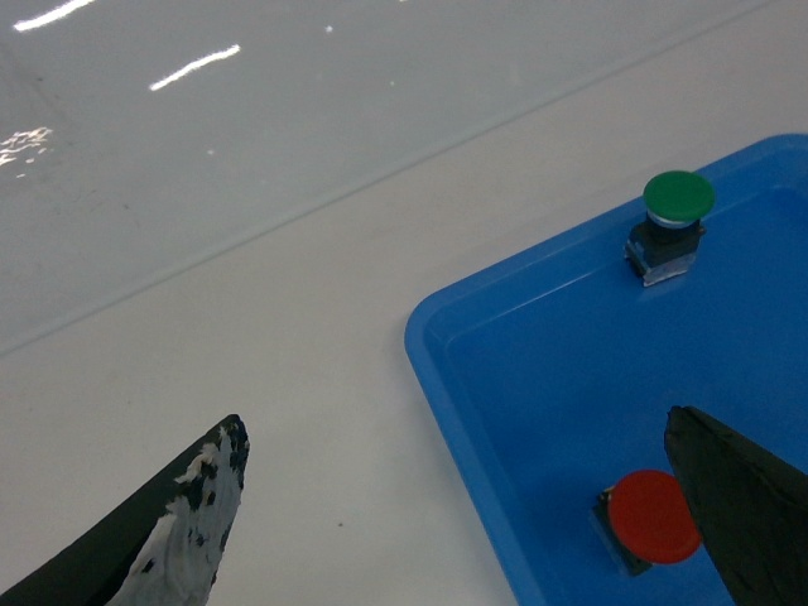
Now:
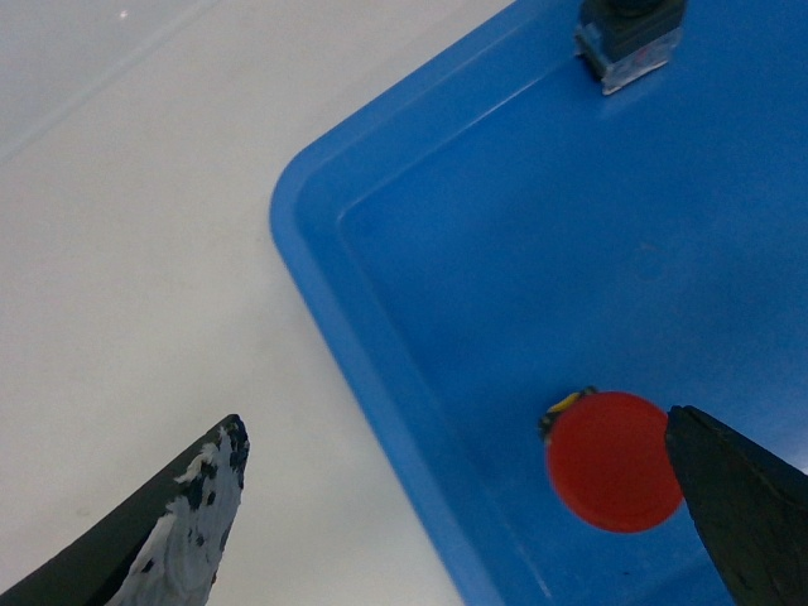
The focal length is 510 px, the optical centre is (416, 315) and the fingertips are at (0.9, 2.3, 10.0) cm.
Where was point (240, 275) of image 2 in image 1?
[365, 373]
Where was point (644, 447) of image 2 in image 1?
[677, 505]
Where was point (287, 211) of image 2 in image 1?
[419, 330]
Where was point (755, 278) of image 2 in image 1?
[751, 424]
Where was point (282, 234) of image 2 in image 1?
[413, 345]
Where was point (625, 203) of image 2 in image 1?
[657, 360]
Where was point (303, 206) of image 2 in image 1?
[430, 328]
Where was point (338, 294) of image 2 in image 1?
[450, 392]
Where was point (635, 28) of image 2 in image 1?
[666, 250]
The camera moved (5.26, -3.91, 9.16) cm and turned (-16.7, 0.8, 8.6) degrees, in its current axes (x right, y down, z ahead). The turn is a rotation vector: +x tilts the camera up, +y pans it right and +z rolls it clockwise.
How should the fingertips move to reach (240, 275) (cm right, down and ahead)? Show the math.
Same point in image 1: (365, 373)
Lens distortion: small
Corrected for the turn = (365, 373) rotated by (16.7, -0.8, -8.6) degrees = (355, 231)
Shift in x = 355 - 240 = 115 px
Pixels from centre = 355 - 416 = -61 px
Depth = (focal length × move right - pixels from centre × move ahead) / shift = (510 × 5.26 - (-61) × 9.16) / 115 = (2682.6 - (-558.76)) / 115 = 3241.36 / 115 = 28.2 cm
Right of the camera = (x - centre x) × depth / focal length = (240 - 416) × 28.2 / 510 = -9.7 cm
Down from the camera = (y - centre y) × depth / focal length = (275 - 315) × 28.2 / 510 = -2.2 cm
Offset = (right, down, depth) - fingertips = (-9.7, -2.2, 28.2) - (0.9, 2.3, 10.0) = (-10.6, -4.5, 18.2) cm
Between the fingers? no
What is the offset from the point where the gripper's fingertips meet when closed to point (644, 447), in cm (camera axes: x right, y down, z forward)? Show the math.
Same point in image 1: (677, 505)
Lens distortion: small
Corrected for the turn = (677, 505) rotated by (16.7, -0.8, -8.6) degrees = (668, 311)
Shift in y = 311 - 447 = -136 px
Pixels from centre = 311 - 315 = -4 px
Depth = (focal length × move down - pixels from centre × move ahead) / shift = (510 × (-3.91) - (-4) × 9.16) / (-136) = (-1994.1 - (-36.64)) / (-136) = -1957.46 / (-136) = 14.4 cm
Right of the camera = (x - centre x) × depth / focal length = (644 - 416) × 14.4 / 510 = 6.4 cm
Down from the camera = (y - centre y) × depth / focal length = (447 - 315) × 14.4 / 510 = 3.7 cm
Offset = (right, down, depth) - fingertips = (6.4, 3.7, 14.4) - (0.9, 2.3, 10.0) = (5.5, 1.4, 4.4) cm
Between the fingers? no
